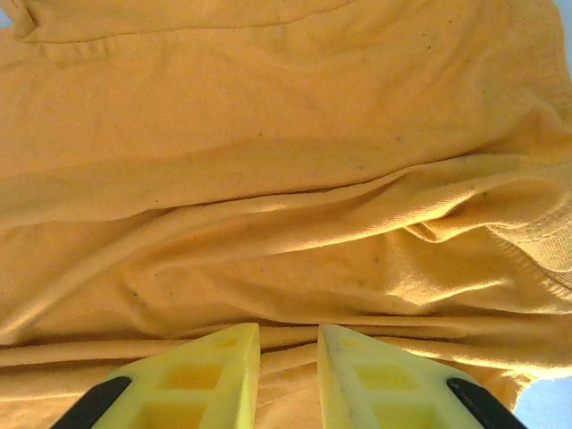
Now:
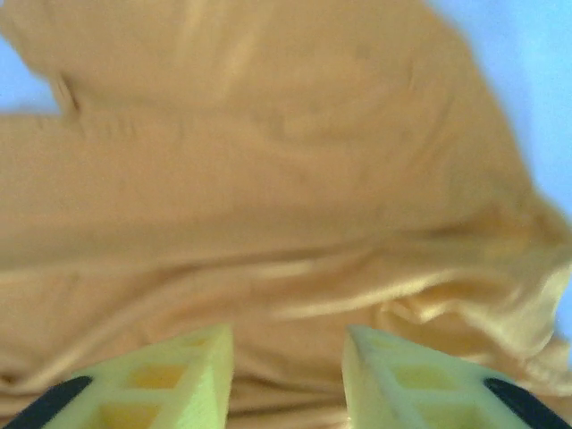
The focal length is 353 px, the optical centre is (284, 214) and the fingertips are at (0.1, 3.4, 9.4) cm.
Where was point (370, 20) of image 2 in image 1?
out of view
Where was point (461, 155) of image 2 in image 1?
[497, 60]
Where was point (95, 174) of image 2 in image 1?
[63, 104]
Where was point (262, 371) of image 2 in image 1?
[254, 309]
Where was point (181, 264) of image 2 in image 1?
[170, 206]
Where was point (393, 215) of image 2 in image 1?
[415, 137]
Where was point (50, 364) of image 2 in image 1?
[19, 313]
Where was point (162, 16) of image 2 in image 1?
out of view
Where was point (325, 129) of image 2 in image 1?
[336, 41]
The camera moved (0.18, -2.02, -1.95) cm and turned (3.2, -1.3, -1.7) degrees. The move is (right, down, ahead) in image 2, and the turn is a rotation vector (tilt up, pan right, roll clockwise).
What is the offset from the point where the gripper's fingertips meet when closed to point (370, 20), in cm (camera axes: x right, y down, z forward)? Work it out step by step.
Same point in image 1: out of view, so can't triangulate
Depth: about 17.2 cm
Right of the camera: about 4.3 cm
Down from the camera: about -9.6 cm
Offset = (right, down, depth) - fingertips = (4.3, -9.6, 17.2) - (0.1, 3.4, 9.4) = (4.2, -13.0, 7.8) cm
Between the fingers? no
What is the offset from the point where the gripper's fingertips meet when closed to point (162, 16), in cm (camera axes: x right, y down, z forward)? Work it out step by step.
Same point in image 1: out of view, so can't triangulate
Depth: about 18.6 cm
Right of the camera: about -6.5 cm
Down from the camera: about -10.6 cm
Offset = (right, down, depth) - fingertips = (-6.5, -10.6, 18.6) - (0.1, 3.4, 9.4) = (-6.6, -14.0, 9.2) cm
Between the fingers? no
